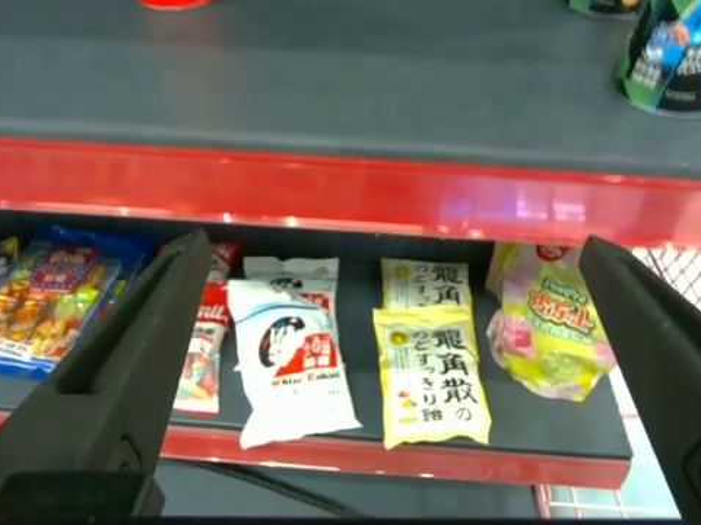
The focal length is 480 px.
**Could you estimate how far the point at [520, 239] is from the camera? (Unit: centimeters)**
27.0 cm

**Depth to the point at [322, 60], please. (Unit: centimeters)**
33.7 cm

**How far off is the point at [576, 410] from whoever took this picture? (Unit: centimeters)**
60.0 cm

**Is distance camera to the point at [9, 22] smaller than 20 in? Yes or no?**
yes

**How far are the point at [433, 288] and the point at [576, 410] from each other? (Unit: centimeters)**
24.3 cm

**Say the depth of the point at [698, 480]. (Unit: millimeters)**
83 mm

